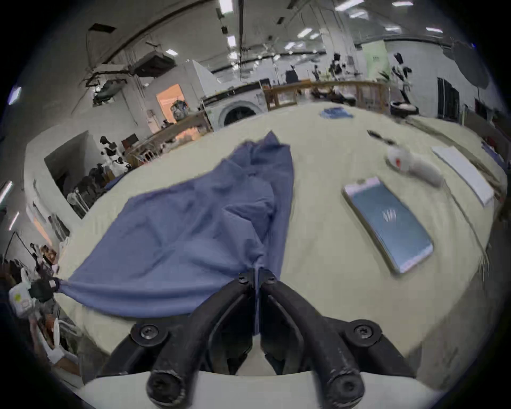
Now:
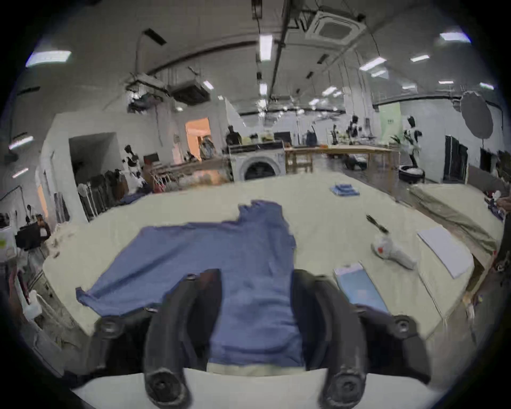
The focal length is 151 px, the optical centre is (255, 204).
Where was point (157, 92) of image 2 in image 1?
[118, 76]
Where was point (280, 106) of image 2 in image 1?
[254, 55]
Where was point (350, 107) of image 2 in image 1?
[330, 46]
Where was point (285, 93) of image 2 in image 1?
[257, 41]
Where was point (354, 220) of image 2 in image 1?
[354, 138]
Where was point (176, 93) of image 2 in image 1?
[138, 69]
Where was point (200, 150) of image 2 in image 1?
[173, 112]
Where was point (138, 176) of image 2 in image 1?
[121, 161]
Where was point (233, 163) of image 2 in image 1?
[210, 115]
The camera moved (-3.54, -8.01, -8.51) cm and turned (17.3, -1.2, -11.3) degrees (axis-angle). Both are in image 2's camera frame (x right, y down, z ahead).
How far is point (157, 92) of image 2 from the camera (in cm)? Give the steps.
In image 1: (118, 76)
Lens distortion: too large to triangulate
Estimated depth ~ 418.6 cm
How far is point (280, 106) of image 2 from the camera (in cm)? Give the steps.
In image 1: (254, 55)
Lens distortion: too large to triangulate
Estimated depth ~ 730.4 cm
